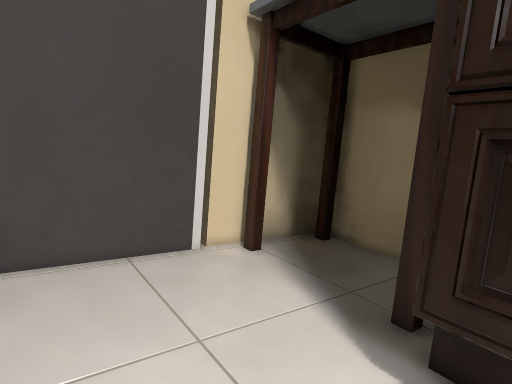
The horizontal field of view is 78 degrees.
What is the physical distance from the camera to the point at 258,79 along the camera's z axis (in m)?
0.99

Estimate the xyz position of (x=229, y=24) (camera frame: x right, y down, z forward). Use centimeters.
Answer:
(-8.2, -52.0, 97.5)

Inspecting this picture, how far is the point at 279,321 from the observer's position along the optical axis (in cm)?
61.3

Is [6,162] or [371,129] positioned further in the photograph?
[371,129]

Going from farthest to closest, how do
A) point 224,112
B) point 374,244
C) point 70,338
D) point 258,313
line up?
point 374,244, point 224,112, point 258,313, point 70,338

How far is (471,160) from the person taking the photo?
37.4 centimetres

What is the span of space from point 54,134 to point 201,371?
24.64 inches

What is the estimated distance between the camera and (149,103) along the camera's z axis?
33.75 inches

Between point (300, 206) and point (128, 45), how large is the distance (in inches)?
32.39

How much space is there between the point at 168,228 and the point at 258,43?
67.1 cm

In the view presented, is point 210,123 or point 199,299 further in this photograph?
point 210,123

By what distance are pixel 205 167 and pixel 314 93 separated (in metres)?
0.54

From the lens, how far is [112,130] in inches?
31.96

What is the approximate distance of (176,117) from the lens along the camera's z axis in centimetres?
90.8

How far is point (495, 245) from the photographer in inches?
14.15

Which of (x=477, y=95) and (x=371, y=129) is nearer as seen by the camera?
(x=477, y=95)

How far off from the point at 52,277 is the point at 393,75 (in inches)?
46.59

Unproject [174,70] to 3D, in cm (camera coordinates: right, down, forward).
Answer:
(-23.0, -34.2, 88.5)

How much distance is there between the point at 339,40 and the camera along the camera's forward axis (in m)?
1.14

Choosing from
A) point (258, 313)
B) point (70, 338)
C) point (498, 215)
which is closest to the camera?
point (498, 215)

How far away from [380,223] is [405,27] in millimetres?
648

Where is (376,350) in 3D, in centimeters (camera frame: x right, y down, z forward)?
(20.9, 27.5, 54.5)

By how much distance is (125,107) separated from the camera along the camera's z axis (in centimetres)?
82.2
